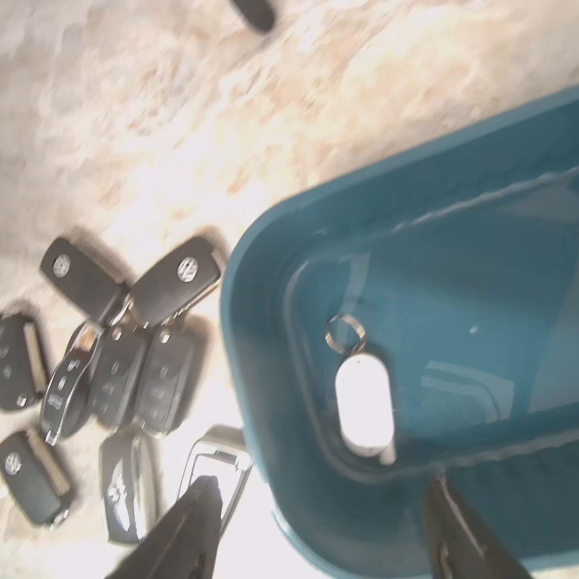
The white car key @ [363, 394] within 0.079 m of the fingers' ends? no
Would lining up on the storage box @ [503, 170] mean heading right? yes
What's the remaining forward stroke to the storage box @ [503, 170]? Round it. Estimated 0.13 m.
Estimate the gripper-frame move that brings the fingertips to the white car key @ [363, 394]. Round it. Shift 0.02 m right, 0.05 m down and 0.09 m forward.
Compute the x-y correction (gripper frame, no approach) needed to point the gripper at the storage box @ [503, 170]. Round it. Aligning the claw with the storage box @ [503, 170] in the tool frame takes 0.10 m right and 0.06 m up.
